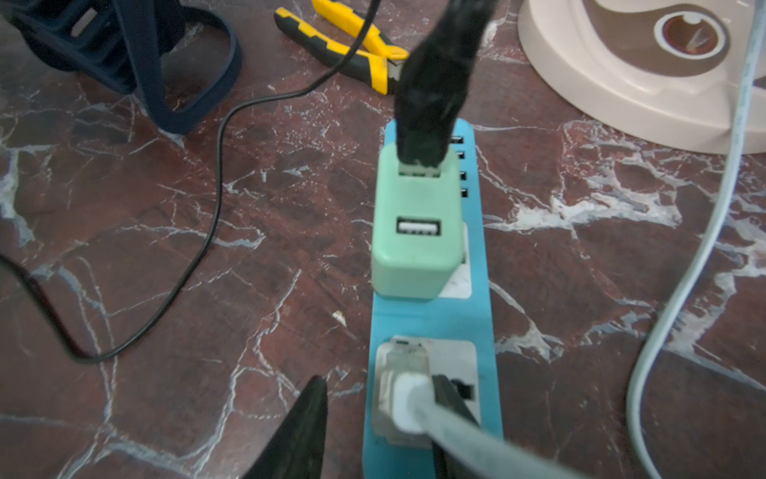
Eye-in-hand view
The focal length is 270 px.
Distance of the white plug at pixel (404,398) from the gripper fingertips (centimeters)? Return JSON.
Answer:
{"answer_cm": 2.4}
What's the horizontal offset of the light blue power strip at pixel (431,319) from the tool tip in this view (centimeters)? Return JSON. Count left as positive.
Answer:
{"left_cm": -2.1}
Looking through the gripper camera, what's the vertical distance between the gripper's aim line and the light blue power strip at pixel (431,319) (centimeters)? Return JSON. Use signs: + is up.
Answer:
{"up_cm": 1.1}
